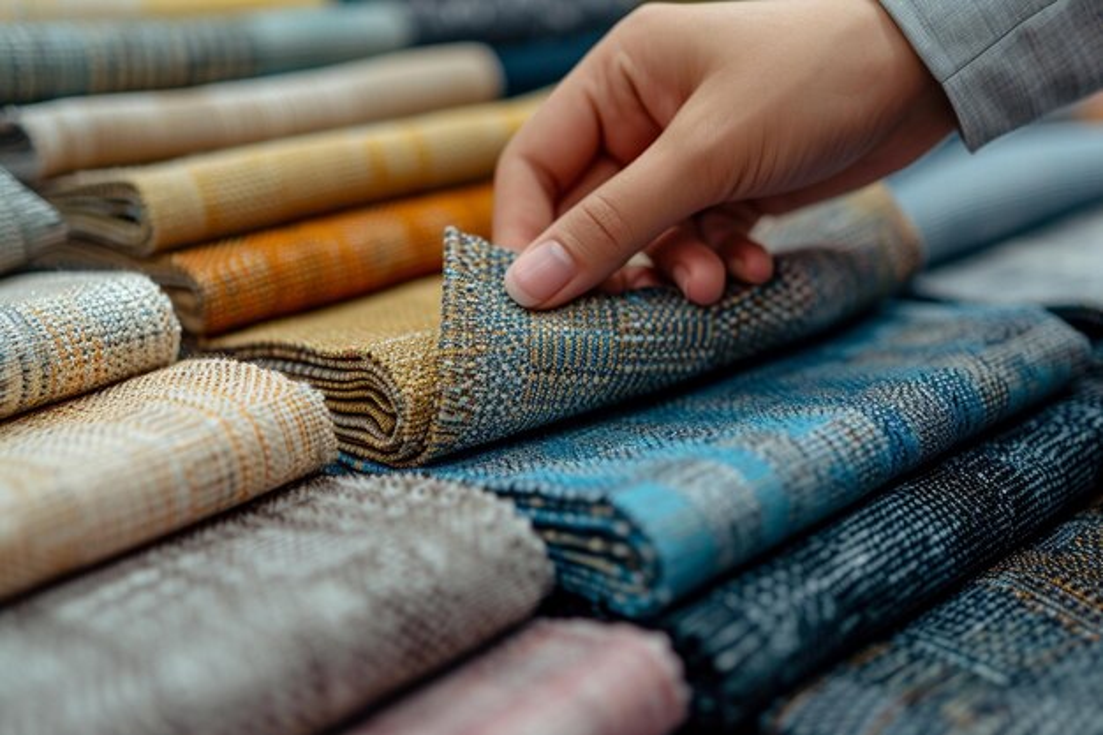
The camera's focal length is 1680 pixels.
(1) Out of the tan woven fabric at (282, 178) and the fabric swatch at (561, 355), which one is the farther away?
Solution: the tan woven fabric
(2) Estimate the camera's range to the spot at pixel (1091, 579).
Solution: 43.6 cm
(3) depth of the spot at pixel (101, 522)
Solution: 37.8 cm
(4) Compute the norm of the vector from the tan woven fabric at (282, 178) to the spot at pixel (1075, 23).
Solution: 24.4 cm
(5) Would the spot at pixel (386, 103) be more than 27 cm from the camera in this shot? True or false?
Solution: true
